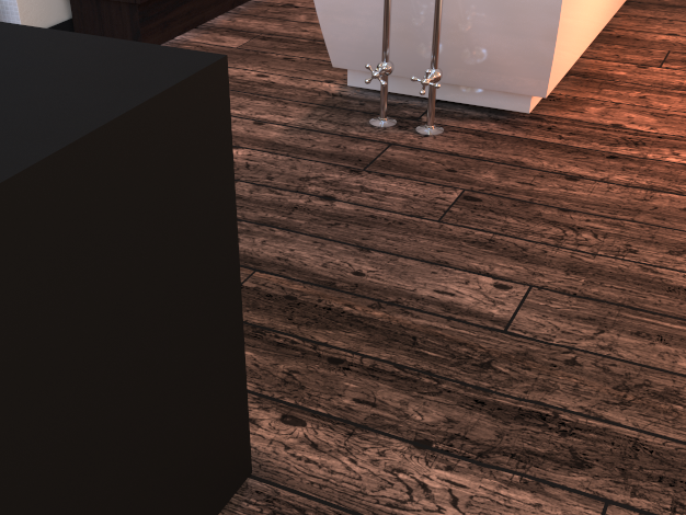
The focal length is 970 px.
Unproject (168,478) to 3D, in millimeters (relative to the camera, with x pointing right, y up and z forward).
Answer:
(-258, -325, 1420)

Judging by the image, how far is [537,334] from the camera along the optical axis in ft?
6.87

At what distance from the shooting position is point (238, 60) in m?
3.65

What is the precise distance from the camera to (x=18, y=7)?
11.6ft

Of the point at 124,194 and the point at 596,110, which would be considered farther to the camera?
the point at 596,110

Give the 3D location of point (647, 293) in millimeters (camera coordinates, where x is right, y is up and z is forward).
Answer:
(684, -80, 2241)

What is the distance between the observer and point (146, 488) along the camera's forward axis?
137 centimetres

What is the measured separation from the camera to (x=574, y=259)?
2.37 metres

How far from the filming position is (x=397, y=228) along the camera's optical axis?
2495 mm

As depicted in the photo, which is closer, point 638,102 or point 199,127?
point 199,127

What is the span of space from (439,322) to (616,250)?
56 cm

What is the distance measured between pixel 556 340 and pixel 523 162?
2.94ft

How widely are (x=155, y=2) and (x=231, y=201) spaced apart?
2.58m

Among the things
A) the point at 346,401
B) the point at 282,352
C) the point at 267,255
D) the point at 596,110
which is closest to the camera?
the point at 346,401

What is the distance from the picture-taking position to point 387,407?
73.9 inches

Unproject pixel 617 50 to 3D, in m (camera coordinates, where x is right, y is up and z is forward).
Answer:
(1.04, 0.78, 3.75)

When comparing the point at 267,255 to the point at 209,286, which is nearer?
the point at 209,286

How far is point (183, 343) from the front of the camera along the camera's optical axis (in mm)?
1346

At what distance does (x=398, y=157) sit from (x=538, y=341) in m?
0.97

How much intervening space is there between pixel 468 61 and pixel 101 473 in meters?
2.14

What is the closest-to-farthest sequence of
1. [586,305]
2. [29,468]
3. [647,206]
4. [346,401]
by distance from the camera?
[29,468] → [346,401] → [586,305] → [647,206]

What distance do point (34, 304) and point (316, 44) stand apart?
2.95 metres

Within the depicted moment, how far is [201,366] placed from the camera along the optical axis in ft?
4.65
